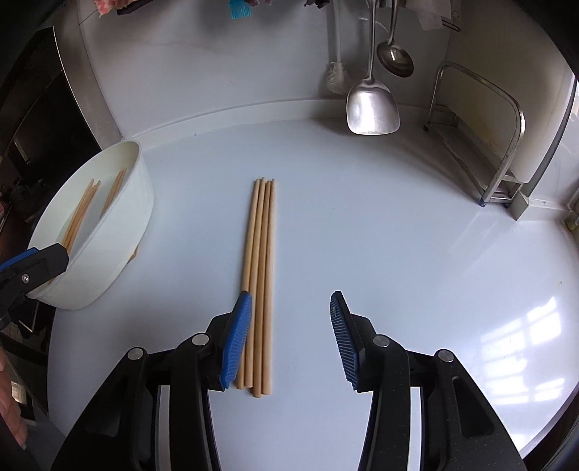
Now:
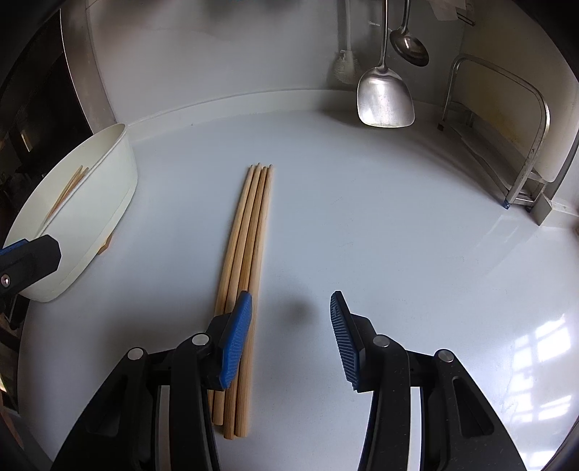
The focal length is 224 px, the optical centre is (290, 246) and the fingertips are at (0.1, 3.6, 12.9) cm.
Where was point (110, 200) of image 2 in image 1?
[135, 217]
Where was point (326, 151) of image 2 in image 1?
[320, 162]
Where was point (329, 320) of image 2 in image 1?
[330, 320]
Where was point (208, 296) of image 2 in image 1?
[228, 299]
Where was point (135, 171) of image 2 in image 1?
[152, 187]
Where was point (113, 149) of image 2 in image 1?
[135, 171]
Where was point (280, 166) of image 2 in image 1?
[282, 178]
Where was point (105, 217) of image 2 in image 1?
[132, 231]
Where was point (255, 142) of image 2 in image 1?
[257, 155]
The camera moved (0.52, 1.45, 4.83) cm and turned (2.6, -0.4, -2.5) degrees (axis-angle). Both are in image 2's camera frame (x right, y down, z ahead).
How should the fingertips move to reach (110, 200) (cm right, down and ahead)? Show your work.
In image 1: (135, 217)
Lens distortion: too large to triangulate
Depth ≈ 17.0 cm
Right of the camera ≈ -18.5 cm
Down from the camera ≈ -4.7 cm
Offset = (right, down, depth) - fingertips = (-18.5, -4.7, 17.0) - (0.1, 3.6, 12.9) = (-18.6, -8.3, 4.1) cm
Between the fingers? no
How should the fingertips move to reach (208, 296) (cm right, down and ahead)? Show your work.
In image 1: (228, 299)
Lens distortion: too large to triangulate
Depth ≈ 14.9 cm
Right of the camera ≈ -5.8 cm
Down from the camera ≈ 3.5 cm
Offset = (right, down, depth) - fingertips = (-5.8, 3.5, 14.9) - (0.1, 3.6, 12.9) = (-5.9, -0.1, 2.0) cm
Between the fingers? no
